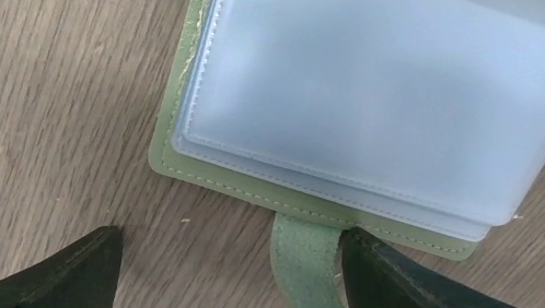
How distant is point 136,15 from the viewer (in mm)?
120

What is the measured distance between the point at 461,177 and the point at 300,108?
0.05m

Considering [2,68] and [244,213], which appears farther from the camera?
[244,213]

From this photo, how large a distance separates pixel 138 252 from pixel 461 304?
0.328 ft

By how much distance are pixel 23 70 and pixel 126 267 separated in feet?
0.22

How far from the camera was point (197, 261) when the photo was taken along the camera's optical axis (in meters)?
0.15

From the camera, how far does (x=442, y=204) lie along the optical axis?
0.13m

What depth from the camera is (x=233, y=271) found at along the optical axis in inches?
6.05

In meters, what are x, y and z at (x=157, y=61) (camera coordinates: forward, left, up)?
(0.125, 0.031, 0.024)

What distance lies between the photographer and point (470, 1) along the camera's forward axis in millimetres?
112

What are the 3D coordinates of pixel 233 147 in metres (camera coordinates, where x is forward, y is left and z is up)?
(0.124, 0.010, 0.001)

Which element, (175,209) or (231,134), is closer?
(231,134)

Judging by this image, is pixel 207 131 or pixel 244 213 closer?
pixel 207 131

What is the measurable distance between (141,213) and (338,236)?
6.0cm

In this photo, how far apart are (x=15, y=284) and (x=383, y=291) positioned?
7.9 cm

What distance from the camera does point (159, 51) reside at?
0.407 feet

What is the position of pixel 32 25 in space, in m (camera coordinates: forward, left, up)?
(0.119, 0.062, 0.033)

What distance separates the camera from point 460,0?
4.41 inches

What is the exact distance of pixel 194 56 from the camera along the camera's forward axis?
0.385 feet

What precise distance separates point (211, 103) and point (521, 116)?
0.255 ft

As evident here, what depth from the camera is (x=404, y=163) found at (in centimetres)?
12.7
